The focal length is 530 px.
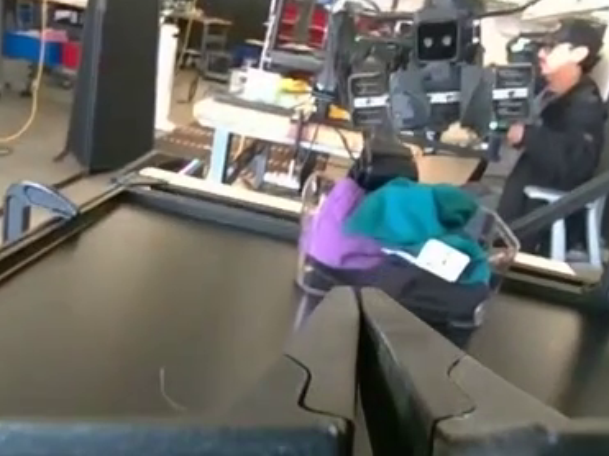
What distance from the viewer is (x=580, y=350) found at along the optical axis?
2.060ft

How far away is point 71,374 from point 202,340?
0.120 m

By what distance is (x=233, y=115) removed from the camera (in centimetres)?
197.2

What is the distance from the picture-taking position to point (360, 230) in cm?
62.8

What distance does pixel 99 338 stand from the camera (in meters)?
0.479

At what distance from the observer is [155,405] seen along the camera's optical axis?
0.410m

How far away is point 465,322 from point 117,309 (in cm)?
38.9

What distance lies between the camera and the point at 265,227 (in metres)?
0.809

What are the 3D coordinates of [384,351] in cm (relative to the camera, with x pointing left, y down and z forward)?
(-1.2, 1.8, 7.9)

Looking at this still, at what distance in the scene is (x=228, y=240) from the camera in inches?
29.48

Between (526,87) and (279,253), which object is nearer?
(526,87)

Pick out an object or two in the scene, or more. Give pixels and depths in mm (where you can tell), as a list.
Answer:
- seated person (572, 94)
- dark teal towel (416, 217): 624 mm

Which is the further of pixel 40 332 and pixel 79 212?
pixel 79 212

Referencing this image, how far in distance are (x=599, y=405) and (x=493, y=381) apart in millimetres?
551

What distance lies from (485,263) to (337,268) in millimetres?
169

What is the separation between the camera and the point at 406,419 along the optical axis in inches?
2.73

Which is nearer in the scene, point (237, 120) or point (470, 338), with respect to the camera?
point (470, 338)

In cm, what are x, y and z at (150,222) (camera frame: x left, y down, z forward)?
(21.7, -0.8, 75.5)
